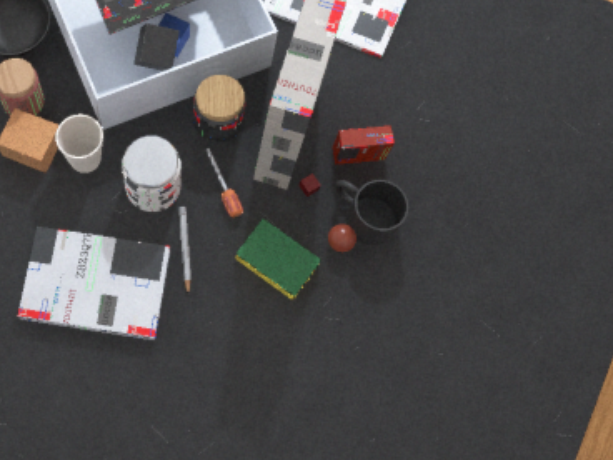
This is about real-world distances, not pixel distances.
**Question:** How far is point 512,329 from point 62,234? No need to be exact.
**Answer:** 2 feet.

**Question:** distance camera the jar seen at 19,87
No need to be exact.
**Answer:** 5 feet.

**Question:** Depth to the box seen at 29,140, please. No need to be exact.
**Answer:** 5 feet.

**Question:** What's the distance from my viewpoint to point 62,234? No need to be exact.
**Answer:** 5 feet.

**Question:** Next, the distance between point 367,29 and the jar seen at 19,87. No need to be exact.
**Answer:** 2 feet.

